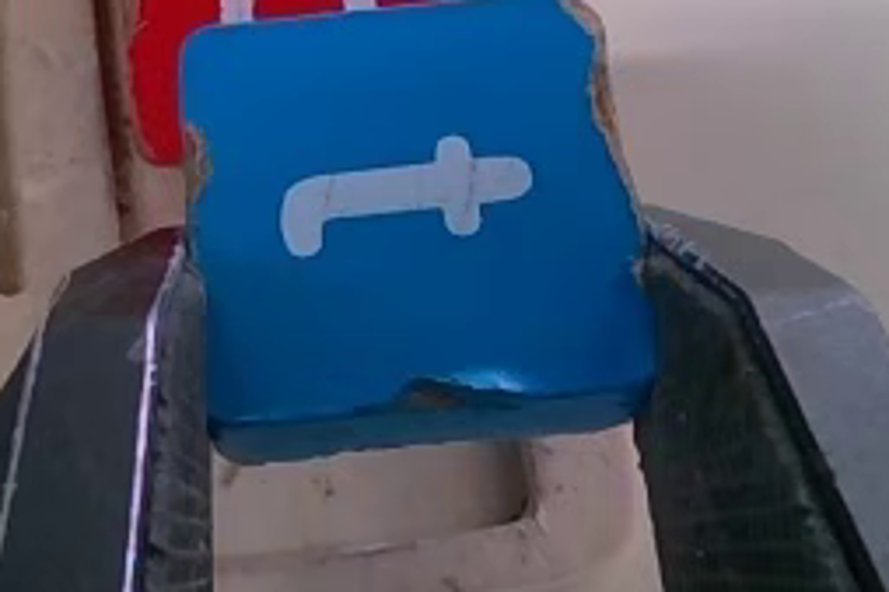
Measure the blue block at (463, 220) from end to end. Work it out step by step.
Real span ~ 3.0 cm
Edge pixels: (192, 248), (634, 204)
Span in the image = sqrt((634 - 192)**2 + (248 - 204)**2) = 444 px
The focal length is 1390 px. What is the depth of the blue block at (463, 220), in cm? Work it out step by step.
Distance = focal length * real span / span in the image = 1390 * 3.0 / 444 = 9.4 cm
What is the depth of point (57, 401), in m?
0.074
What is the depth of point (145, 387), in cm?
7.5
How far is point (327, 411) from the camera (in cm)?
8.9
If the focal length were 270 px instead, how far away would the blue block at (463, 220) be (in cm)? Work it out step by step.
Distance = focal length * real span / span in the image = 270 * 3.0 / 444 = 1.8 cm
